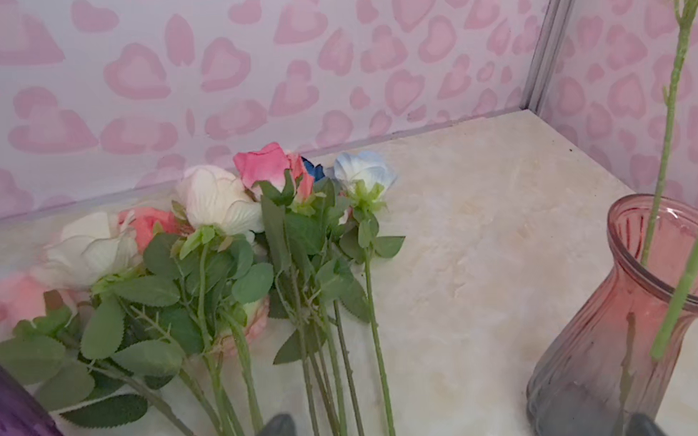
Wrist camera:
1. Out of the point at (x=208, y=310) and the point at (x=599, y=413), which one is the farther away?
The point at (x=208, y=310).
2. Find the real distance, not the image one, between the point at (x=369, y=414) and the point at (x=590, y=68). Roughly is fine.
0.66 m.
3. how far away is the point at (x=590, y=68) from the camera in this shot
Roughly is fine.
0.76 m.
